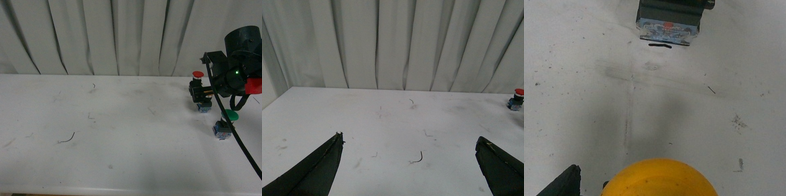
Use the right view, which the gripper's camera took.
lens-to-point at x=687, y=128 distance: 0.157 meters
distance between the point at x=739, y=122 and the point at x=676, y=103: 0.039 meters
depth at the point at x=739, y=122: 0.160 meters
distance from camera to the point at x=676, y=103: 0.161 meters
spatial distance the point at x=638, y=46 to the point at x=768, y=135: 0.096 meters
